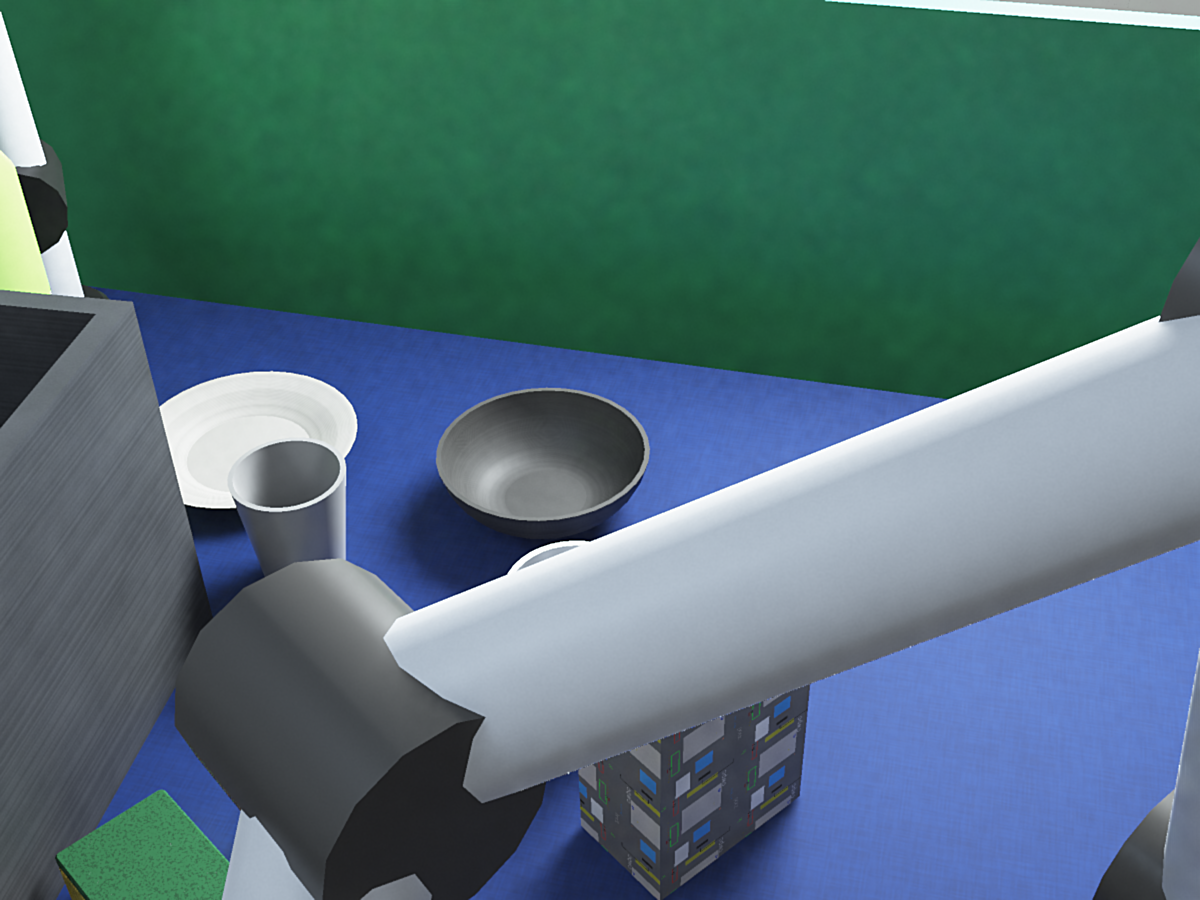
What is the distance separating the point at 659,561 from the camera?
0.358 m

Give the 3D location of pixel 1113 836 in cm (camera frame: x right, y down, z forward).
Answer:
(25.5, 19.2, 74.5)

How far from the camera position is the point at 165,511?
0.802m

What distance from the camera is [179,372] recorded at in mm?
1077

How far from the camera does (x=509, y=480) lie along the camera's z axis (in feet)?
3.172

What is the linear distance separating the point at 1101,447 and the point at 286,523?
583mm

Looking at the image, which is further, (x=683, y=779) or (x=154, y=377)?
(x=154, y=377)

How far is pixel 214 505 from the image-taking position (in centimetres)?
93.2

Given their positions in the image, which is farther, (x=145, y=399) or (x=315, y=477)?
(x=315, y=477)

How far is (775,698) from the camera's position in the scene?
699mm

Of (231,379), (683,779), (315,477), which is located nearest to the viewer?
(683,779)

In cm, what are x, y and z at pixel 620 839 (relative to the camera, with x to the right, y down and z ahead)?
(1.0, 18.8, 72.5)

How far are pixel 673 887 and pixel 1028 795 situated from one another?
191 mm

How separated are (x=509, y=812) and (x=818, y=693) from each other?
460 mm

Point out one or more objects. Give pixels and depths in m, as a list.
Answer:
- plate [245,423]: 1.021 m

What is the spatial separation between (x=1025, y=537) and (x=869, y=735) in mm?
481

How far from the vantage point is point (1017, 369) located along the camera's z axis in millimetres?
1109

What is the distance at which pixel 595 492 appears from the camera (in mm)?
955
